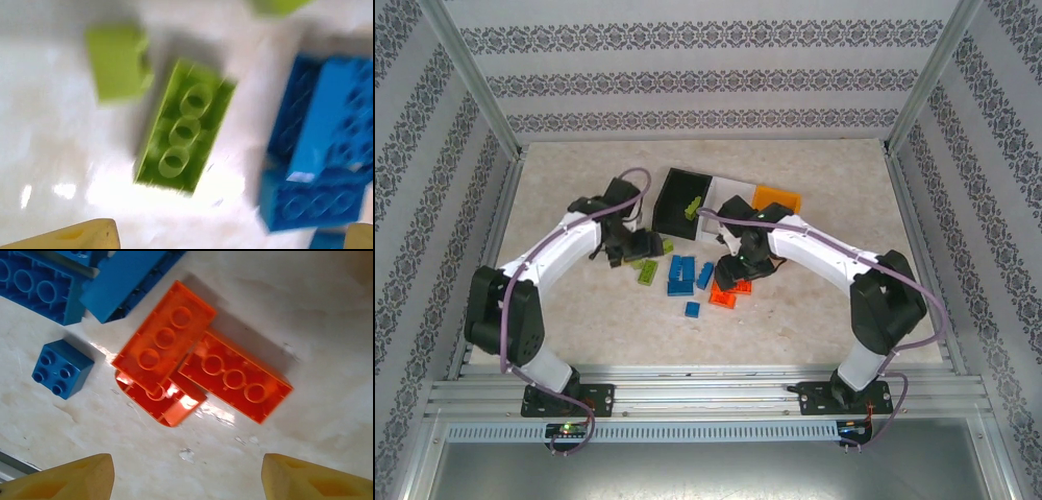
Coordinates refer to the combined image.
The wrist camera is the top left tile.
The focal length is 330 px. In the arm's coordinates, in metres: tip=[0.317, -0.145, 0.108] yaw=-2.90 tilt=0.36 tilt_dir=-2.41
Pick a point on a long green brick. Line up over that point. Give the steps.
Long green brick: at (184, 125)
Spot straight below the gripper: (184, 146)
Offset right in the picture ≈ 0.000 m
Offset up in the picture ≈ 0.010 m
Picture right, in the arm's axes = (cos(yaw), sin(yaw)) = (cos(-2.90), sin(-2.90)) = (-0.971, -0.239)
Picture up, in the arm's axes = (-sin(yaw), cos(yaw)) = (0.239, -0.971)
Move = offset right * picture right + offset up * picture up = 0.000 * (-0.971, -0.239) + 0.010 * (0.239, -0.971) = (0.002, -0.010) m
Goal = tip + move = (0.317, -0.145) + (0.002, -0.010) = (0.319, -0.155) m
Distance to move = sqrt(0.002^2 + (-0.010)^2) = 0.010 m
Already lined up (within 0.02 m)? 0.010 < 0.02, so yes
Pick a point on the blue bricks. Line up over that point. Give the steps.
Blue bricks: at (335, 132)
Spot straight below the gripper: (184, 146)
Offset right in the picture ≈ 0.085 m
Offset up in the picture ≈ 0.000 m
Picture right, in the arm's axes = (cos(yaw), sin(yaw)) = (cos(-2.90), sin(-2.90)) = (-0.971, -0.239)
Picture up, in the arm's axes = (-sin(yaw), cos(yaw)) = (0.239, -0.971)
Move = offset right * picture right + offset up * picture up = 0.085 * (-0.971, -0.239) + 0.000 * (0.239, -0.971) = (-0.083, -0.020) m
Goal = tip + move = (0.317, -0.145) + (-0.083, -0.020) = (0.234, -0.165) m
Distance to move = sqrt((-0.083)^2 + (-0.020)^2) = 0.085 m
Already lined up (within 0.02 m)? 0.085 >= 0.02, so no
